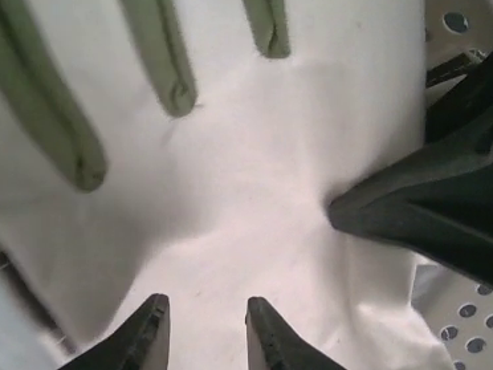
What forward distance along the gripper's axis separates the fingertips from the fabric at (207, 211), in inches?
1.3 in
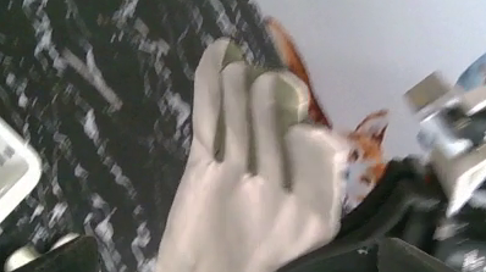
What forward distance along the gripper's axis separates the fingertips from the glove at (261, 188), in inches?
5.2 in
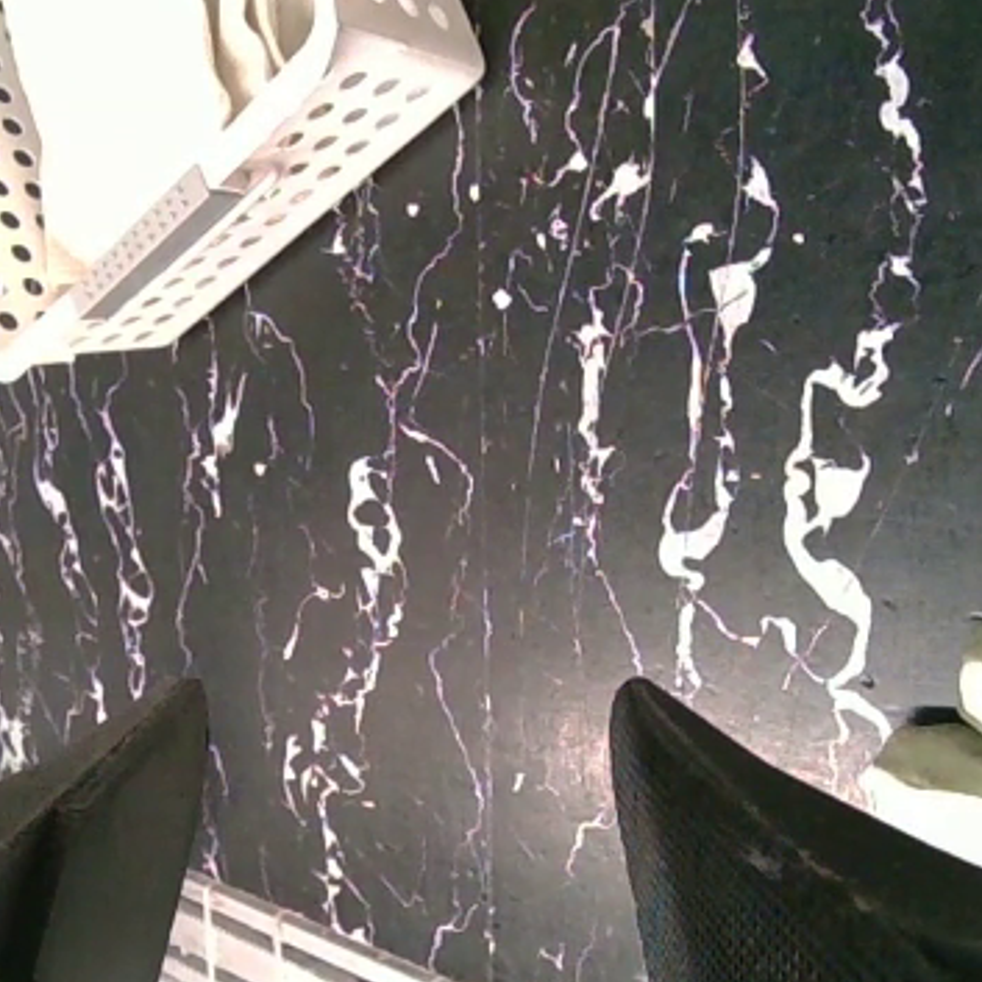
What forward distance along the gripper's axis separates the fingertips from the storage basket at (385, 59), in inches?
8.8 in
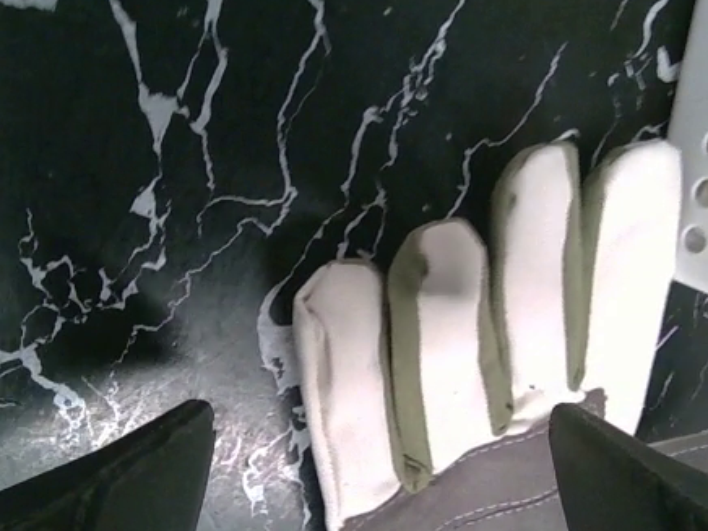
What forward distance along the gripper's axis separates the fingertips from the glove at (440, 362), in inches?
1.1 in
